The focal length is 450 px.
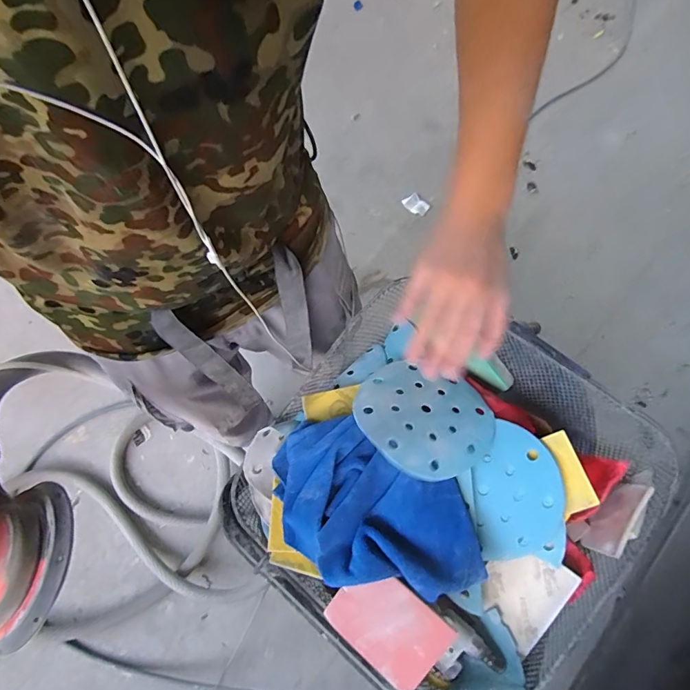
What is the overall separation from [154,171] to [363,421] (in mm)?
268

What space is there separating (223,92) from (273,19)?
0.04 m

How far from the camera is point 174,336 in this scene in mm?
500

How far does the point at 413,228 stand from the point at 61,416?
1296 mm

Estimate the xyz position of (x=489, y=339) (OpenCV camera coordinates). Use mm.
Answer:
(141, -3, 443)

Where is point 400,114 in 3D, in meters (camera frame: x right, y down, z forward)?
(0.236, -0.957, 1.996)

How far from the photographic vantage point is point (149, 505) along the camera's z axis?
121.0 cm

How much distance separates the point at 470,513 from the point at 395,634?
0.435ft

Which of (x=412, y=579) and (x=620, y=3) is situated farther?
(x=620, y=3)

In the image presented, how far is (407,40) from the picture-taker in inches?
80.66

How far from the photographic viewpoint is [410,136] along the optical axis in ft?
6.53

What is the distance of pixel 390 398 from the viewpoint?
1.504ft

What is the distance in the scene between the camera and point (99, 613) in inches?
42.98

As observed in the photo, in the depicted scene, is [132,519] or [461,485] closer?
[461,485]

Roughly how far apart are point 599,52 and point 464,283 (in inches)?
85.33

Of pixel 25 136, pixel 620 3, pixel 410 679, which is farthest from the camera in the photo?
pixel 620 3

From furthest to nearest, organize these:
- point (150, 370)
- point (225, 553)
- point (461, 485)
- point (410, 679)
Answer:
point (225, 553), point (150, 370), point (461, 485), point (410, 679)

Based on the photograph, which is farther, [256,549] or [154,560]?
[154,560]

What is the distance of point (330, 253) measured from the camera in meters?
0.61

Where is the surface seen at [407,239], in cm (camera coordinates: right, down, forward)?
(22.2, -36.1, 163.4)

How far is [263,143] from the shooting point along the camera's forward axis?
1.072ft

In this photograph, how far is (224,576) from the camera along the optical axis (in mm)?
1130

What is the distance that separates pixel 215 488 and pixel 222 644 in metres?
0.38
